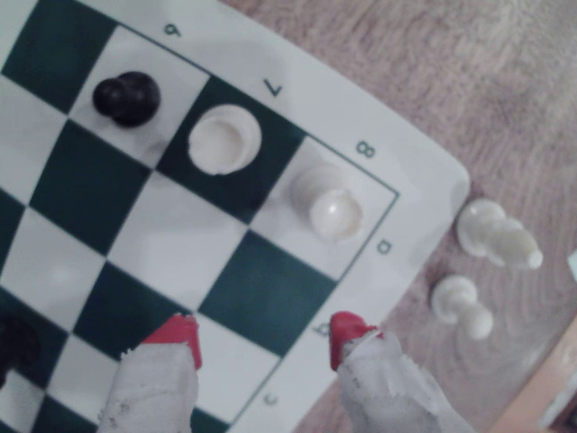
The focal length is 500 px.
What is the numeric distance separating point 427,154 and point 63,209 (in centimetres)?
12.9

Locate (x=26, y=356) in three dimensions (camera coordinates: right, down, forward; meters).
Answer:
(-0.103, 0.054, 0.161)

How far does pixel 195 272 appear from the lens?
16.9 centimetres

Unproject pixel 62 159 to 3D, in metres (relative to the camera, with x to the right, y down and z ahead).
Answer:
(-0.079, -0.020, 0.157)

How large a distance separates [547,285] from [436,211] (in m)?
0.064

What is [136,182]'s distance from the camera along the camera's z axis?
0.526 feet

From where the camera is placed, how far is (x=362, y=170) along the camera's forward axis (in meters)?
0.164

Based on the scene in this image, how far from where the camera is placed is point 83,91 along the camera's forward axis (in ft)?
0.498

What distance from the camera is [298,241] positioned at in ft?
0.553

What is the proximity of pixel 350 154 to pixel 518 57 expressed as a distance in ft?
0.252

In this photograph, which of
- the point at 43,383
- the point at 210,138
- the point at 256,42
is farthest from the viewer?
the point at 43,383

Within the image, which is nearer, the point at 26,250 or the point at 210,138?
the point at 210,138

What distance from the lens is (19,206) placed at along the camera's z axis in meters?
0.159

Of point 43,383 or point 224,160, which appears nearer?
point 224,160

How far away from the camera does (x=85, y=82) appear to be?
5.95 inches

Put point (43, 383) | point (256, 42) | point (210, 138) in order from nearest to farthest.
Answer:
point (210, 138)
point (256, 42)
point (43, 383)

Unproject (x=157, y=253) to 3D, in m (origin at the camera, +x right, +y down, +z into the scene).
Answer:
(-0.045, 0.013, 0.166)

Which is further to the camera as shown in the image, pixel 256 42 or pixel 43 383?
pixel 43 383

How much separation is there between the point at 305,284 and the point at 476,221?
6.5 cm

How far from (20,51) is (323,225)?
4.95 inches

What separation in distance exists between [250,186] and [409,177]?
5.4 centimetres

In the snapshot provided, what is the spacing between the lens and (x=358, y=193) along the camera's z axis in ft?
0.543

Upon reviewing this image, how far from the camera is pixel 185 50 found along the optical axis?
0.151 m
